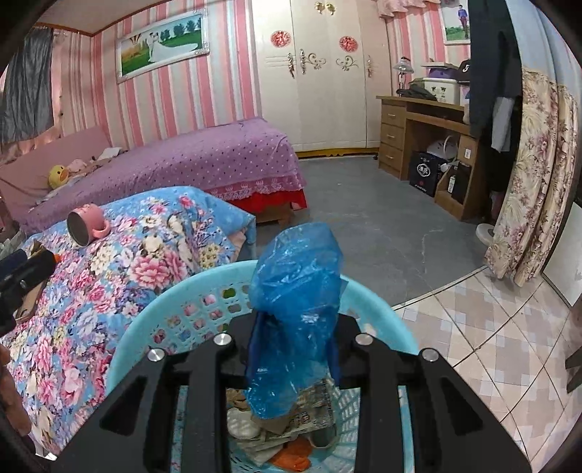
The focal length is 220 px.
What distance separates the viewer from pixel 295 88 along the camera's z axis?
1.957 m

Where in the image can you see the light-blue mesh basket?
(146, 320)

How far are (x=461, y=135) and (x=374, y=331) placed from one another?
148.2 centimetres

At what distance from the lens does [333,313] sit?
0.088 m

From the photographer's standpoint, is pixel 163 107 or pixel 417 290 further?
pixel 163 107

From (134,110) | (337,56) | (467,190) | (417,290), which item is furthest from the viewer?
(134,110)

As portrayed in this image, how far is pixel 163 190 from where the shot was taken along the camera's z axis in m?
0.431

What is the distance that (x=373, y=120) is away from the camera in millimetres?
2280

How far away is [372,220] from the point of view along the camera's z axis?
1253 millimetres

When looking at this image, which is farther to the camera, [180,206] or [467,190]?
[467,190]

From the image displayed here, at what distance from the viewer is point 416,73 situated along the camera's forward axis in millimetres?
1549

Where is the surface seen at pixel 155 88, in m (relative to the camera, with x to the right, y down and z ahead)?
(-1.767, -1.947, 2.007)

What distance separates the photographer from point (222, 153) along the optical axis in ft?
3.044

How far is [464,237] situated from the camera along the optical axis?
3.371ft

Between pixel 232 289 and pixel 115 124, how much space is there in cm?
342.5

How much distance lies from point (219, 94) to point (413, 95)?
2230 millimetres

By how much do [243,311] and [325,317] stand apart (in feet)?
0.604

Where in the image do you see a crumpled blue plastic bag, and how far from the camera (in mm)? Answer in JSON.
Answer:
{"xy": [297, 287], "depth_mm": 90}

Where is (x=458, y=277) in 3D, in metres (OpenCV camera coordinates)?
(0.757, 0.177, 0.803)
